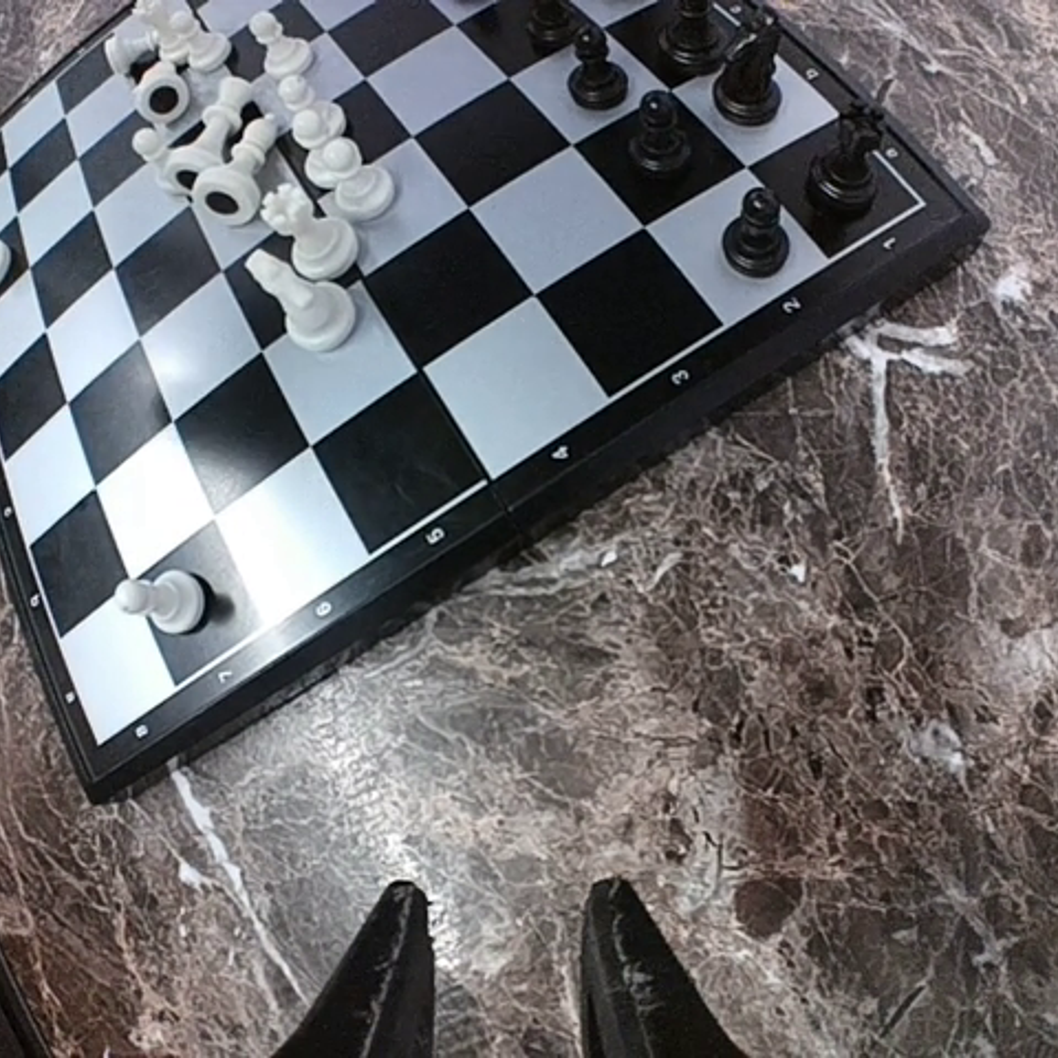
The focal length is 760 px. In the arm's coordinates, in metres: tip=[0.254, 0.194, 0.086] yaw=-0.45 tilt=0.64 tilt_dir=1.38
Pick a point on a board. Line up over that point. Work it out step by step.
Board: at (560, 325)
Spot straight below the gripper: (572, 809)
Gap right in the image ≈ 0.002 m
Gap up in the image ≈ 0.111 m
Image right, in the arm's axes = (cos(yaw), sin(yaw)) = (cos(-0.45), sin(-0.45)) = (0.900, -0.435)
Image up, in the arm's axes = (-sin(yaw), cos(yaw)) = (0.435, 0.900)
Move = gap right × image right + gap up × image up = 0.002 × (0.900, -0.435) + 0.111 × (0.435, 0.900) = (0.050, 0.099) m
Goal = tip + move = (0.254, 0.194) + (0.050, 0.099) = (0.304, 0.293) m
Distance to move = √(0.050² + 0.099²) = 0.111 m
Already lined up (within 0.02 m)? 0.111 ≥ 0.02, so no
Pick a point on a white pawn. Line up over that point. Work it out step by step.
White pawn: at (168, 600)
Spot straight below the gripper: (572, 809)
Gap right in the image ≈ -0.093 m
Gap up in the image ≈ 0.048 m
Image right, in the arm's axes = (cos(yaw), sin(yaw)) = (cos(-0.45), sin(-0.45)) = (0.900, -0.435)
Image up, in the arm's axes = (-sin(yaw), cos(yaw)) = (0.435, 0.900)
Move = gap right × image right + gap up × image up = -0.093 × (0.900, -0.435) + 0.048 × (0.435, 0.900) = (-0.063, 0.084) m
Goal = tip + move = (0.254, 0.194) + (-0.063, 0.084) = (0.191, 0.278) m
Distance to move = √((-0.063)² + 0.084²) = 0.105 m
Already lined up (within 0.02 m)? 0.105 ≥ 0.02, so no
